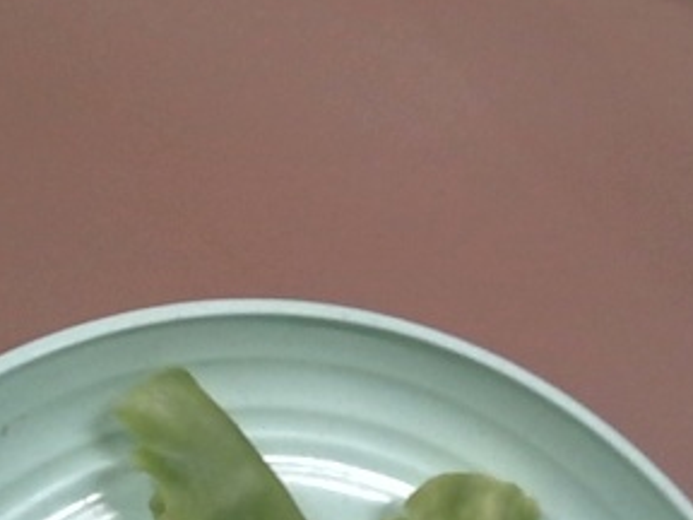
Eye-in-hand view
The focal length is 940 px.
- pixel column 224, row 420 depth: 7 in
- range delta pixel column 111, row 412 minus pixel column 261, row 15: -4 in
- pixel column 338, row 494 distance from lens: 7 in
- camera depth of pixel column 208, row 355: 7 in
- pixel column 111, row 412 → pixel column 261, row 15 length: 6 in
